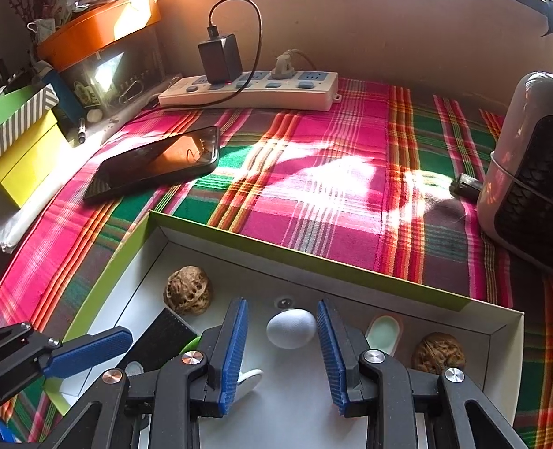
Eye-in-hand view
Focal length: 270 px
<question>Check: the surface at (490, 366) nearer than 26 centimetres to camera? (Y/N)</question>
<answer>Y.</answer>
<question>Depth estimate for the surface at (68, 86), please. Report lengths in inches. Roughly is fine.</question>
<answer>Approximately 15 inches.</answer>
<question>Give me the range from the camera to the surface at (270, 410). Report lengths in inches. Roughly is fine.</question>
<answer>Approximately 5 inches.</answer>
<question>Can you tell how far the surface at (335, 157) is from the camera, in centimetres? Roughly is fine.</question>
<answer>Approximately 24 centimetres.</answer>
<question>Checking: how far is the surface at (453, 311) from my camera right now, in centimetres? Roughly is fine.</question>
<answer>Approximately 12 centimetres.</answer>
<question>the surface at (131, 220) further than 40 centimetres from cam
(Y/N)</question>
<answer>N.</answer>
